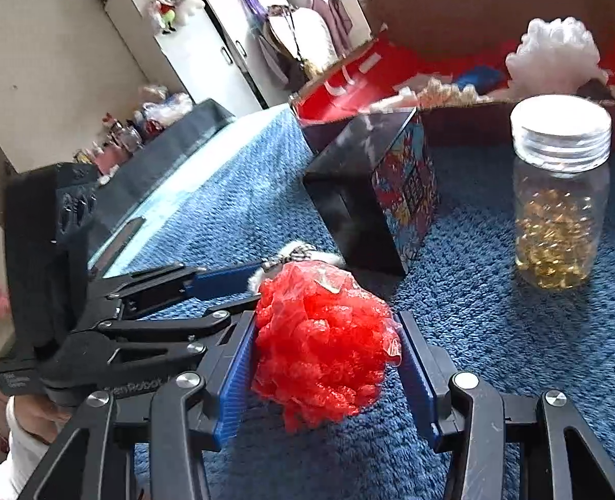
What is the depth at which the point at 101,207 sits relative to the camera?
46.52 inches

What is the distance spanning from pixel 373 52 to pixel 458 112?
0.26 metres

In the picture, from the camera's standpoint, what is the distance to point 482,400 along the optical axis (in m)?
0.06

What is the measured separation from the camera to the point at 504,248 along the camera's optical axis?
14.3 cm

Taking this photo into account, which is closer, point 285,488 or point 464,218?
point 285,488

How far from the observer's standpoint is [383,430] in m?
0.11

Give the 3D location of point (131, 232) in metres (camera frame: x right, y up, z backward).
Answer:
(-0.293, 0.026, -0.470)

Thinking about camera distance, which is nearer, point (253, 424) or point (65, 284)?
point (65, 284)

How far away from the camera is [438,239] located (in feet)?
0.56

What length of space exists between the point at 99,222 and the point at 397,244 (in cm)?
141.7

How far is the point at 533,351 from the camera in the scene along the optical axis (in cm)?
10.2

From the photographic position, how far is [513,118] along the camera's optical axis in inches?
3.58

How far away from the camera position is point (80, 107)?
1416 mm

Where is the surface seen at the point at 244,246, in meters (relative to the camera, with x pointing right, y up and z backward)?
(-0.052, 0.003, -0.260)

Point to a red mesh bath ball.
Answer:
(321, 351)

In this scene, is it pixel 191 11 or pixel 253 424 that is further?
pixel 191 11

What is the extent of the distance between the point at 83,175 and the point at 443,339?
0.652ft

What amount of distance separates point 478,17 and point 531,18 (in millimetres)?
76
